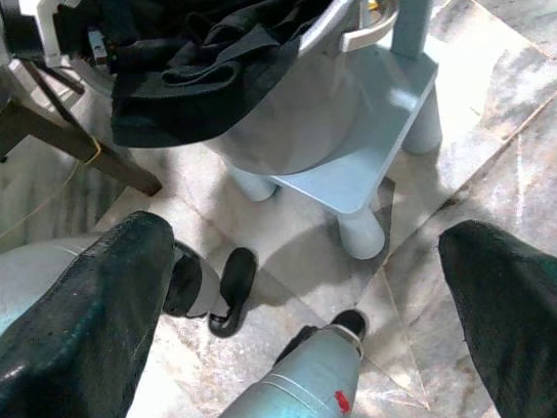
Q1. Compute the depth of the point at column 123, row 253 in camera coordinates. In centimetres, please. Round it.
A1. 8 cm

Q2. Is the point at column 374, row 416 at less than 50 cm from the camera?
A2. No

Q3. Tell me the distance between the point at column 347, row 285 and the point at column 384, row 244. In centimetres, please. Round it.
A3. 10 cm

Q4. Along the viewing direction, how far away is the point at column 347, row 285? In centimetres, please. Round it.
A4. 79 cm

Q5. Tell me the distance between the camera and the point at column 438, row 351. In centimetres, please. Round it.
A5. 72 cm

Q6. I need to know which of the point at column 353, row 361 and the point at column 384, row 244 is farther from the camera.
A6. The point at column 384, row 244

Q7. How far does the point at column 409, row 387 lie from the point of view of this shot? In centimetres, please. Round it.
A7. 72 cm

